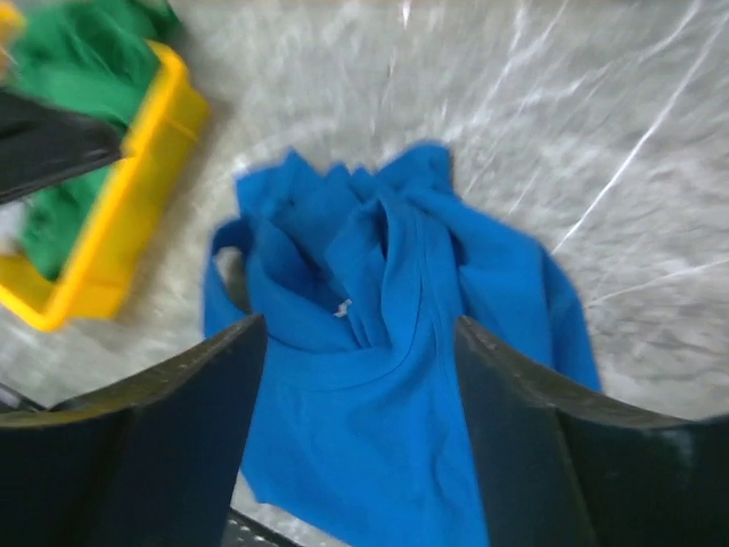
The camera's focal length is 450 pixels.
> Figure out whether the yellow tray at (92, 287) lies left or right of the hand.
left
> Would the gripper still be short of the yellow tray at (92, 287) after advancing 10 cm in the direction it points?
yep
